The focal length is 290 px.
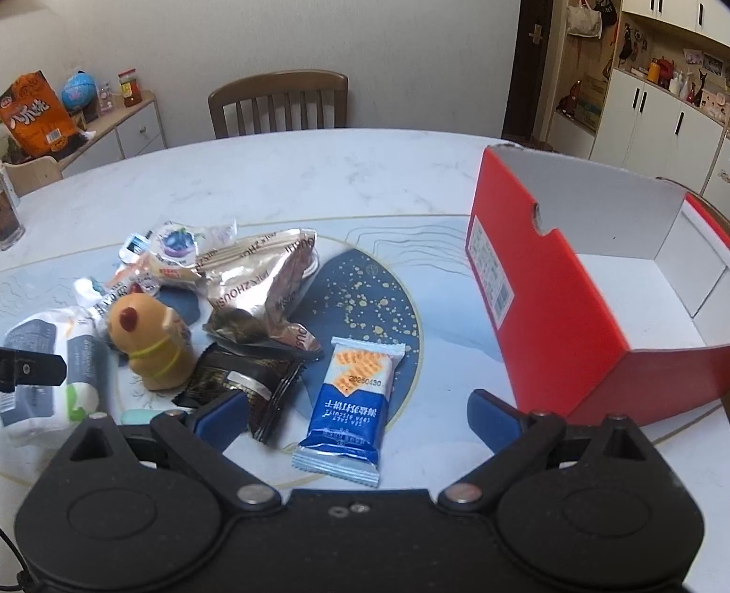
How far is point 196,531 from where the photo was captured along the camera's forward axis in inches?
1.42

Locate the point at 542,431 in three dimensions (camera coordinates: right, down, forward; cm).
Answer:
(5.6, 4.2, 7.4)

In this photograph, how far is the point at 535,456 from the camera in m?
0.06

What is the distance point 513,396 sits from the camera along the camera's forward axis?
194 millimetres

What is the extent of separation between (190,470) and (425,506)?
5.8cm

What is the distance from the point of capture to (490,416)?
108 mm

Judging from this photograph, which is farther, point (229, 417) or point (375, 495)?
point (229, 417)

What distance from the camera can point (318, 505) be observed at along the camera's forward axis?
51mm

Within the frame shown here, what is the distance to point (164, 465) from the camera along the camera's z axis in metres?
0.07

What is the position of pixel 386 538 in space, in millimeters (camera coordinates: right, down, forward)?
(4, 46, 42)

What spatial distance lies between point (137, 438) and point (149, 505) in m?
0.04

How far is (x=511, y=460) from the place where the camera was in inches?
2.50

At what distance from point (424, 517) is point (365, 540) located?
1.4 cm

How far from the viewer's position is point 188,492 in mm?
47

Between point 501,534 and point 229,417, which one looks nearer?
point 501,534

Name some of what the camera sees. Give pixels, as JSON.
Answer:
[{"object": "red box", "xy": [557, 309]}, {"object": "blue cracker pack", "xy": [351, 398]}]

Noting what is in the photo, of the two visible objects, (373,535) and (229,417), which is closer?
(373,535)

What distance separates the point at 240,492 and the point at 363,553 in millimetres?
31
